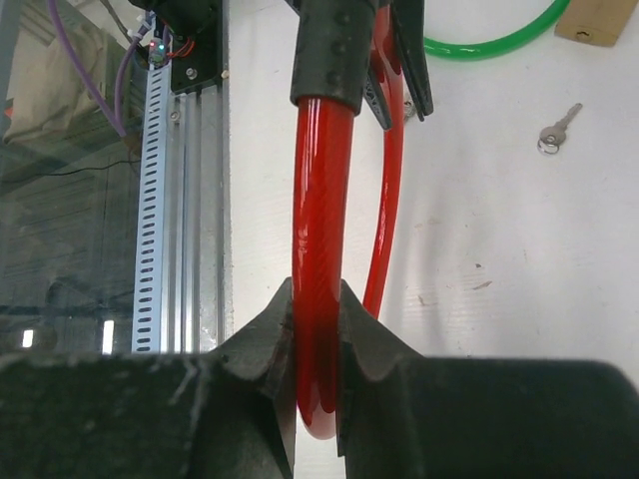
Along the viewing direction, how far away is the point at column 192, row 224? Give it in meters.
0.430
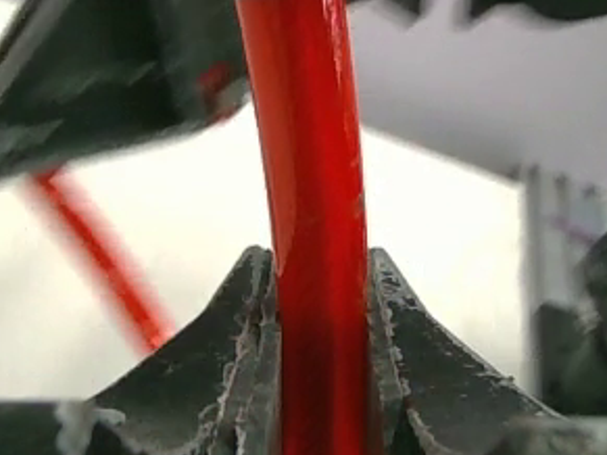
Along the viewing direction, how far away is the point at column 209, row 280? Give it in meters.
0.546
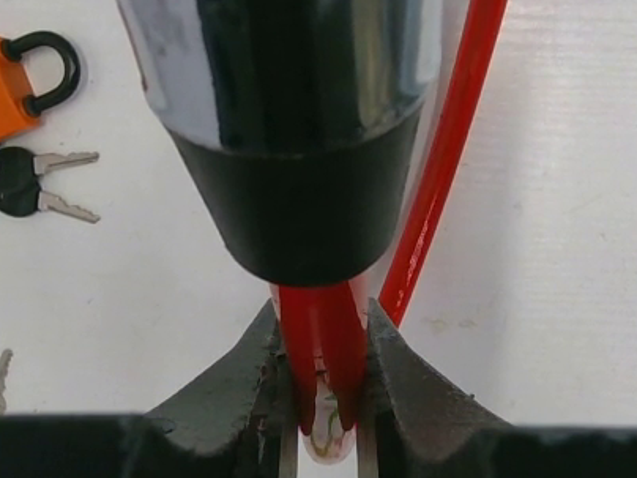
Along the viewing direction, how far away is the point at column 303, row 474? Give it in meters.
0.303
